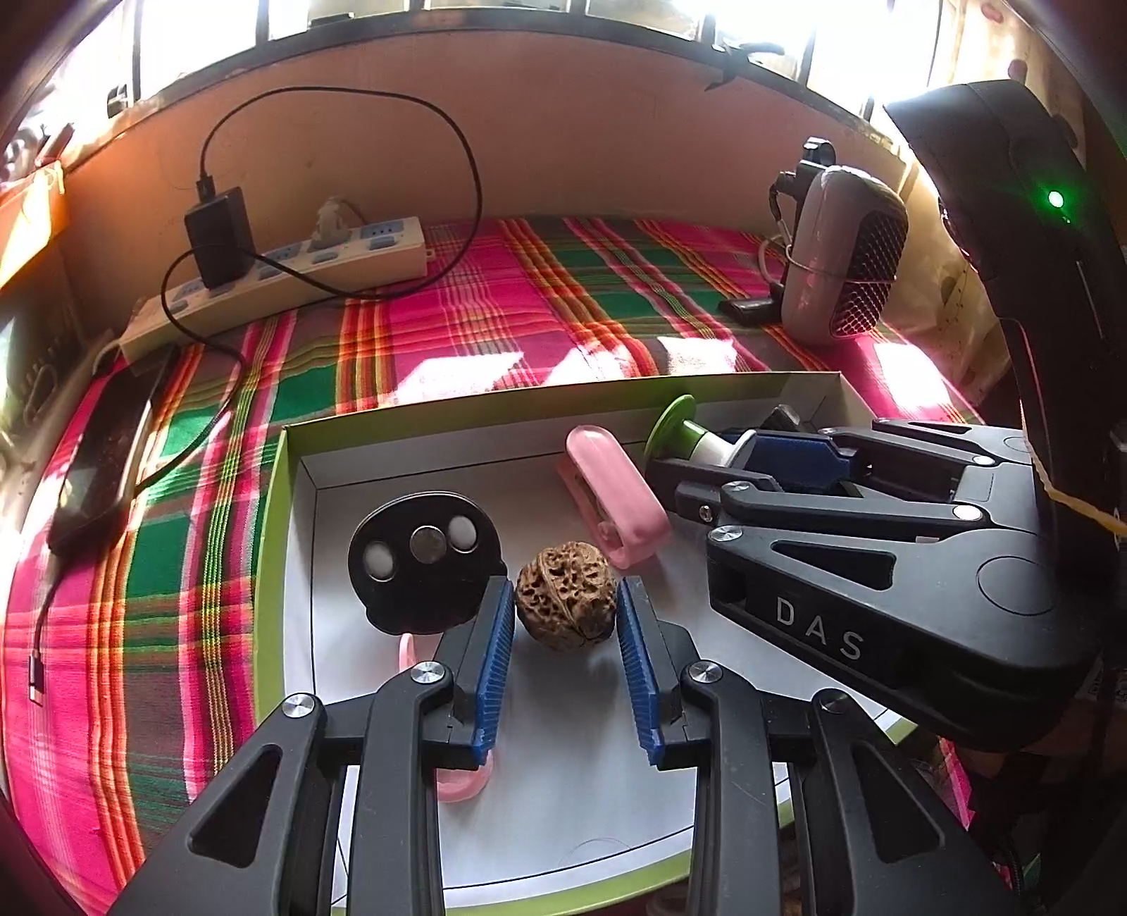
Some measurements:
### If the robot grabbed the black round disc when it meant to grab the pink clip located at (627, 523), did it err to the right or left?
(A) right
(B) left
(B) left

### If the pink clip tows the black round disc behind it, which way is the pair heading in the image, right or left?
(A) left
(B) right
(B) right

